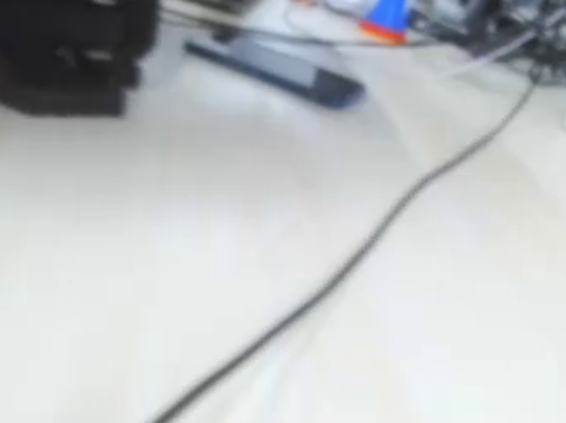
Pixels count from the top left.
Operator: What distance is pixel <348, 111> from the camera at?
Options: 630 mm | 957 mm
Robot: 630 mm
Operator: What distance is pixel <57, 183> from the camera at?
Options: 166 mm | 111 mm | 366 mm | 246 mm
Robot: 366 mm
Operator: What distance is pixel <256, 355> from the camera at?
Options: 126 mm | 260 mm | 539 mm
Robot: 260 mm
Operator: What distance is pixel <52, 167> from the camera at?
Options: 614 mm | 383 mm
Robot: 383 mm
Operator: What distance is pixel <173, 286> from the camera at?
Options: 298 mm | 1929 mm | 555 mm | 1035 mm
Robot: 298 mm
